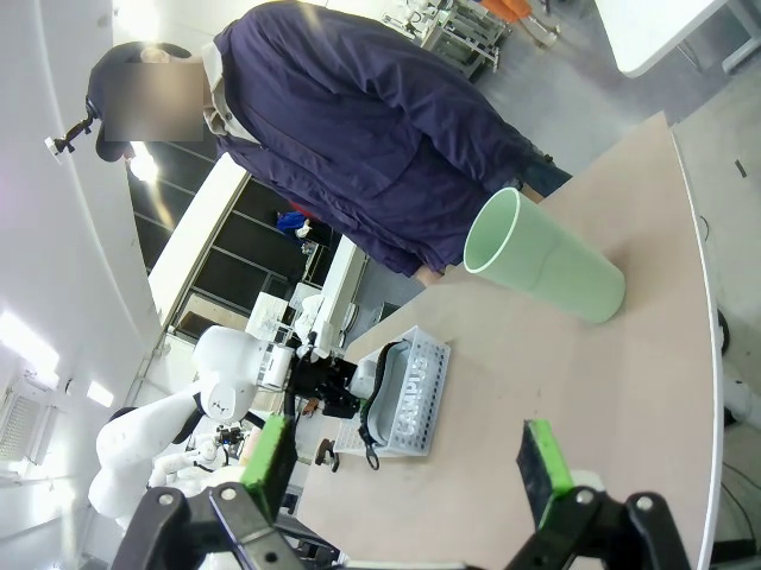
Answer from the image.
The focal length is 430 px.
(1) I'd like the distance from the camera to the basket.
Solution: 66.0 centimetres.
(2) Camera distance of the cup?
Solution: 35.2 centimetres.
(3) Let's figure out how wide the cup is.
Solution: 7.0 centimetres.
